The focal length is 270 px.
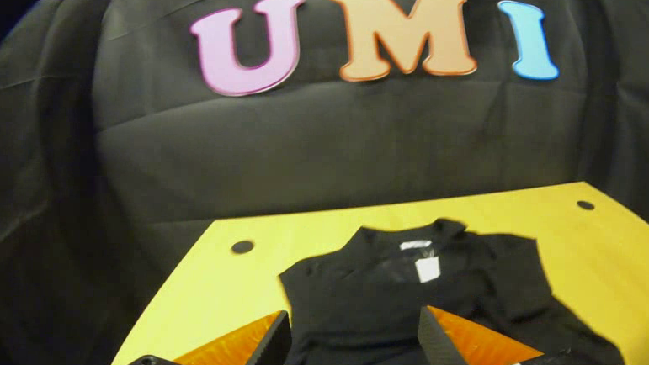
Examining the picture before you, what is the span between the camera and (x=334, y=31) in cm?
51.8

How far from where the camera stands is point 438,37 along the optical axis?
1.619 feet

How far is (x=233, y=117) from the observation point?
60.0 centimetres

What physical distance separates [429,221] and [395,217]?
3.00 inches

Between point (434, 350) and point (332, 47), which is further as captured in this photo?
point (332, 47)

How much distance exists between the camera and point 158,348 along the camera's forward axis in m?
0.243

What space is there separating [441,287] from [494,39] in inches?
25.54

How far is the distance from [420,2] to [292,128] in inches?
18.59

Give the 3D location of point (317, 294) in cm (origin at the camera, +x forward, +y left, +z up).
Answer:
(33.6, 1.2, -17.4)

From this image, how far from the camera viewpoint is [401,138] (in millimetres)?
596

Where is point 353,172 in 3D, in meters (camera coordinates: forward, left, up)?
(0.639, -0.069, 0.027)

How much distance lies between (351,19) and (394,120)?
0.294 m

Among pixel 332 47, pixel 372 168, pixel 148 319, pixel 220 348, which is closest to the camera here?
pixel 220 348

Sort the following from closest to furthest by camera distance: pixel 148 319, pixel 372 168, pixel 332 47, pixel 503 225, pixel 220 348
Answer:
1. pixel 220 348
2. pixel 148 319
3. pixel 503 225
4. pixel 332 47
5. pixel 372 168

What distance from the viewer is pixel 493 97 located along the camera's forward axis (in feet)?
1.731

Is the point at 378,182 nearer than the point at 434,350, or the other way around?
the point at 434,350

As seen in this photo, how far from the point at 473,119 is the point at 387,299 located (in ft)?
1.680

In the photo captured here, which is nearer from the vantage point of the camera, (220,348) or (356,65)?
(220,348)

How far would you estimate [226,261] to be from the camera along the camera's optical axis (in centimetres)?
45.1

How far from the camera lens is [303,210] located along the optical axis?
26.93 inches

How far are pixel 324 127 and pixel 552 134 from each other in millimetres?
630

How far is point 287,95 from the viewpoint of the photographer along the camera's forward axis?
0.577 meters

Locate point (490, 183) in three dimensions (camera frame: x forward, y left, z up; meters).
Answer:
(0.607, -0.436, 0.003)
